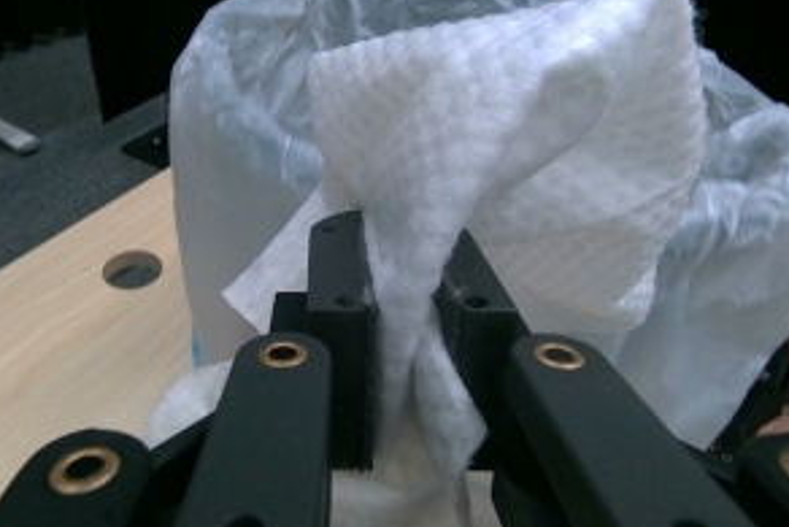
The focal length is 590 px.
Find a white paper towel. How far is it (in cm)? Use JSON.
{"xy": [509, 125], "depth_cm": 8.2}
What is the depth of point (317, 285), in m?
0.083
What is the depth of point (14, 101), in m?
2.005
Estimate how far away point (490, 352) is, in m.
0.078
